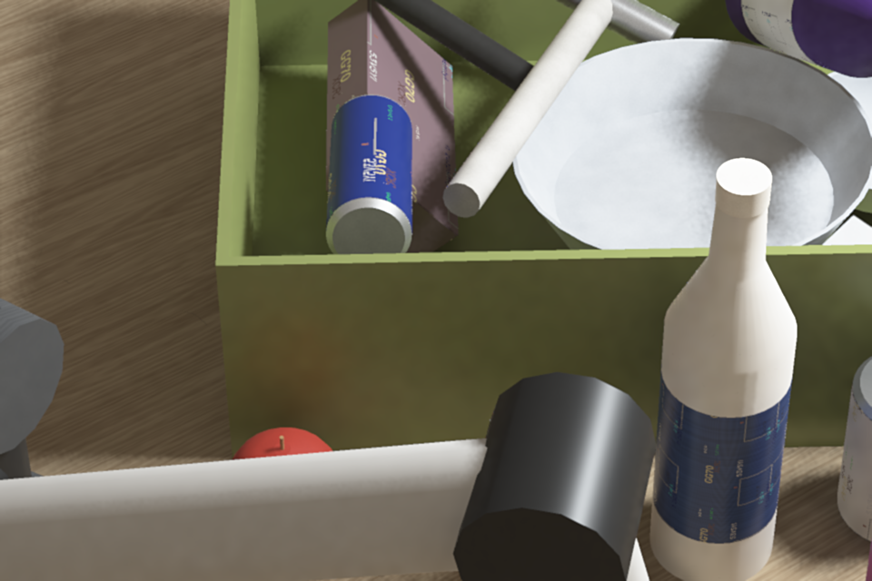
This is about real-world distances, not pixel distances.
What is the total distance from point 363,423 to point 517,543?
62.3 centimetres

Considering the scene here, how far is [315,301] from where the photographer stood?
1686 millimetres

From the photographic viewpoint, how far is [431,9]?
1.93 metres

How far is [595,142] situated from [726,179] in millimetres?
393

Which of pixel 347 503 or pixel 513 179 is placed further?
pixel 513 179

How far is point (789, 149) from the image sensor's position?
1890 mm

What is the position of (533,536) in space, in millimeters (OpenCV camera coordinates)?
(40, 101, 1138)

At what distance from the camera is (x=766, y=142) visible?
1897 millimetres

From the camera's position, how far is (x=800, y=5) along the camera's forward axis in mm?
1812

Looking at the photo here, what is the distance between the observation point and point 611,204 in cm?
185.5

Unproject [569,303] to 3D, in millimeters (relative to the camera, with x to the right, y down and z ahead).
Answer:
(81, 8, 1691)

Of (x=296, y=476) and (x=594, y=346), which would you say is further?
(x=594, y=346)

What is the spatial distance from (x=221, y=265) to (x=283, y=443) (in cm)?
11.7

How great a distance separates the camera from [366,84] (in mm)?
1901

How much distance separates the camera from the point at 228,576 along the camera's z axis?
4.012 feet

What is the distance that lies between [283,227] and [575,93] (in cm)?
22.3
